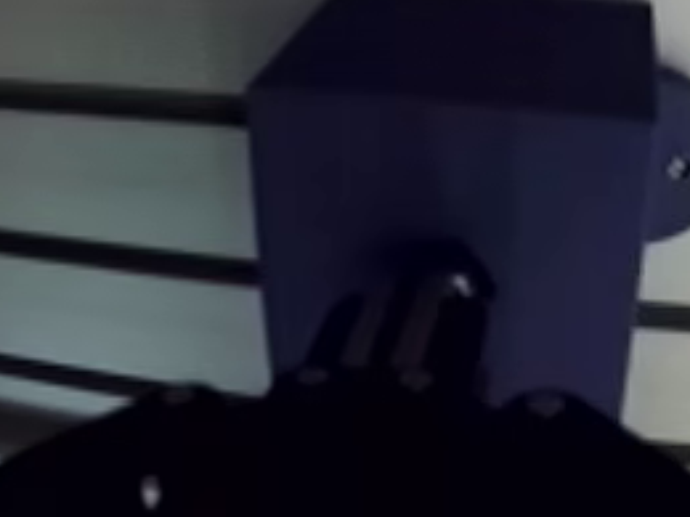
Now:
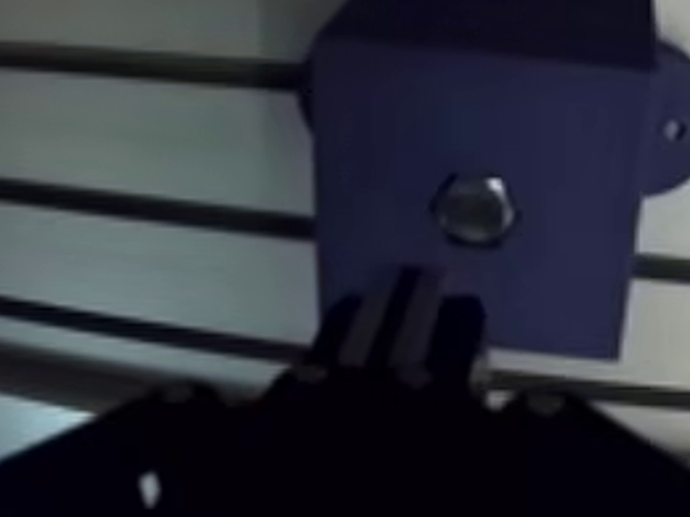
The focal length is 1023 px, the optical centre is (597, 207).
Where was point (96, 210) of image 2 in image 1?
[46, 256]
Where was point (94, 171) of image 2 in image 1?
[40, 214]
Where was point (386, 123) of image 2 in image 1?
[339, 181]
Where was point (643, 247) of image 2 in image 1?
[647, 295]
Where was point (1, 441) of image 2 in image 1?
out of view
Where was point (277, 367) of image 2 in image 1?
hidden
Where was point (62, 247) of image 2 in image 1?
[12, 295]
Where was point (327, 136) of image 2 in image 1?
[272, 197]
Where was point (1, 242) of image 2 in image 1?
out of view
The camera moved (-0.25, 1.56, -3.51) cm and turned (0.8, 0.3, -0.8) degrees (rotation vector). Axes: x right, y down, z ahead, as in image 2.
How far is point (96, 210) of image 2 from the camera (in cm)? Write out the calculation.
Same point in image 1: (46, 256)
Lens distortion: too large to triangulate
Estimated depth ≈ 31.3 cm
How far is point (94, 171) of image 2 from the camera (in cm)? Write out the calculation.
Same point in image 1: (40, 214)
Lens distortion: too large to triangulate
Estimated depth ≈ 30.3 cm
